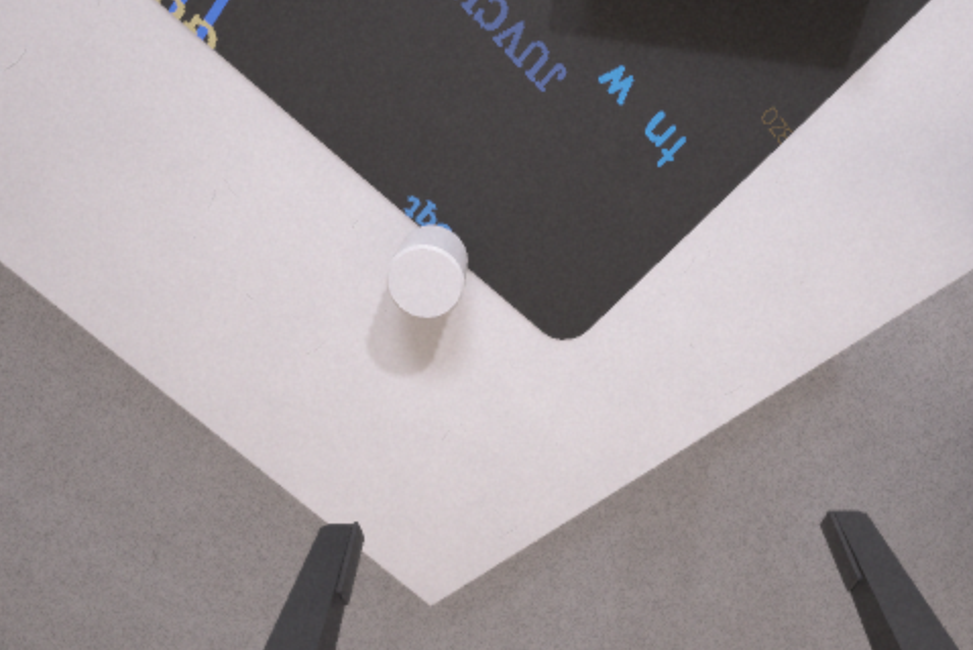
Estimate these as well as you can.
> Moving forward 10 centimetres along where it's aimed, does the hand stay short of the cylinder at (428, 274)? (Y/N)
Y.
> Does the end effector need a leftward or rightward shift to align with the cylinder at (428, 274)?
Left.
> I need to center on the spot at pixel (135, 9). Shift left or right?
Left.
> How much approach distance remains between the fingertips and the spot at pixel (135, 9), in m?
Approx. 0.193 metres.
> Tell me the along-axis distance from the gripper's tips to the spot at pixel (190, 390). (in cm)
Approx. 14.2 centimetres.
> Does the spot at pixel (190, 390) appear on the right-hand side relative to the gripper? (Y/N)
N.
